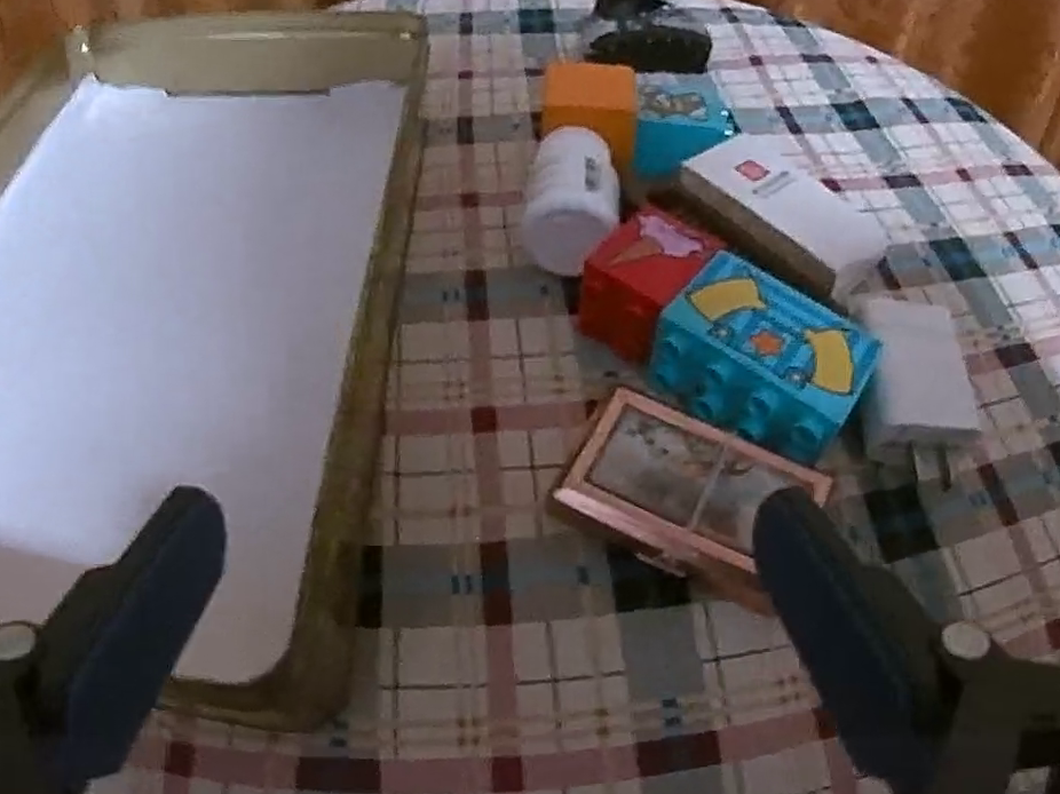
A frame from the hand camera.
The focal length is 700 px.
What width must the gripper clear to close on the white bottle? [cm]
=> 3.2 centimeters
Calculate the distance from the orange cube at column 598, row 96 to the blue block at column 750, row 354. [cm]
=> 13.0 centimeters
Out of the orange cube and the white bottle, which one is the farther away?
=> the orange cube
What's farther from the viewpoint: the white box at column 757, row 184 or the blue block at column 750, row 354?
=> the white box
